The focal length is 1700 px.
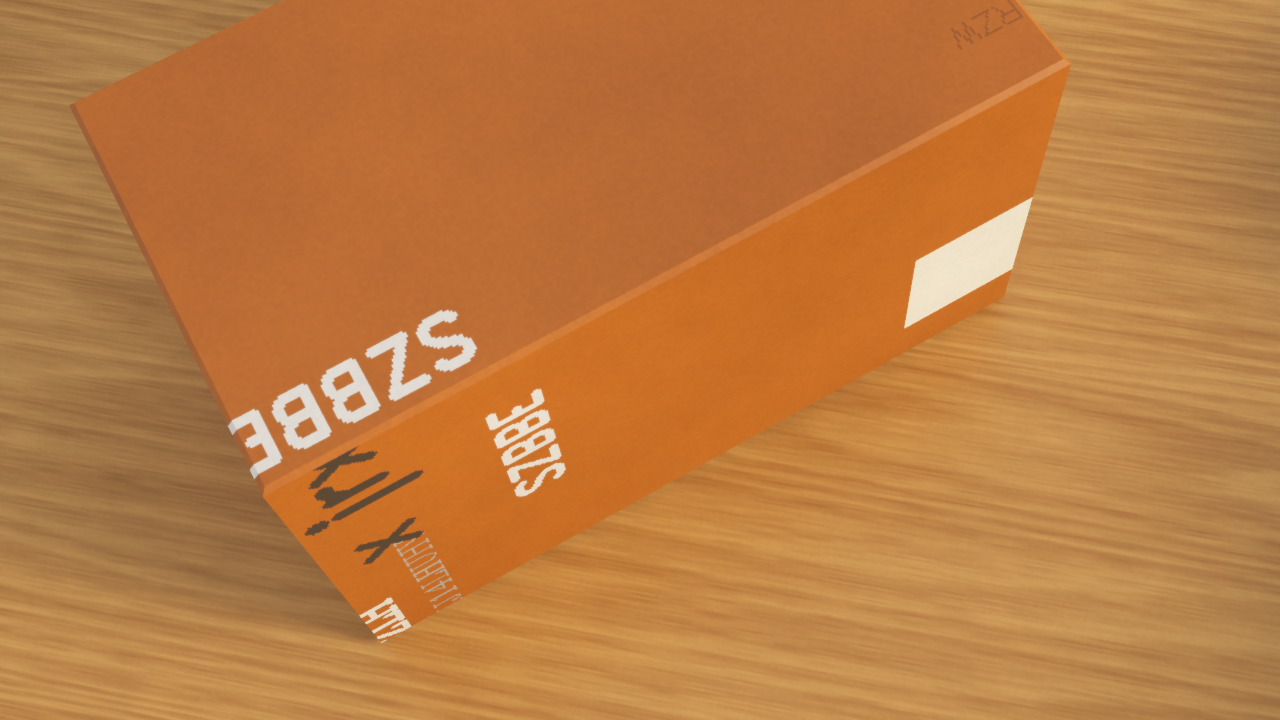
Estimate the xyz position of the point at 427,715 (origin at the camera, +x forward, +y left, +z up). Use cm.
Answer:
(26.8, 3.4, -5.6)

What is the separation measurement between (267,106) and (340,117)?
10mm

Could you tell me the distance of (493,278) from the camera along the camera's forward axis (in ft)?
0.714

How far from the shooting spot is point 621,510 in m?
0.280

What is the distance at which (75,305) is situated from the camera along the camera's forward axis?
0.302m

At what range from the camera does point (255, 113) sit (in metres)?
0.230

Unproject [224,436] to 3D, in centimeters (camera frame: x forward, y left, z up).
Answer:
(29.0, 7.1, -1.3)

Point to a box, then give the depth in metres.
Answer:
(559,244), 0.219 metres

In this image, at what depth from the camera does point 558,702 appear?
0.878 feet

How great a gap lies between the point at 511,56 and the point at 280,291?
45 millimetres

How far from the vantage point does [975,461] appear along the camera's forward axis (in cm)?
27.9

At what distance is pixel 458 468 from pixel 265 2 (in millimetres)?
135

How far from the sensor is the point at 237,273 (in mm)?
221

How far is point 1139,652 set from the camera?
0.264m

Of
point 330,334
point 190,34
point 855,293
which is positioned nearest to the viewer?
point 330,334

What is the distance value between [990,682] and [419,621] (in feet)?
0.298

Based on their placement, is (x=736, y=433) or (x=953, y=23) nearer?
(x=953, y=23)

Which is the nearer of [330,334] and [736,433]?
[330,334]
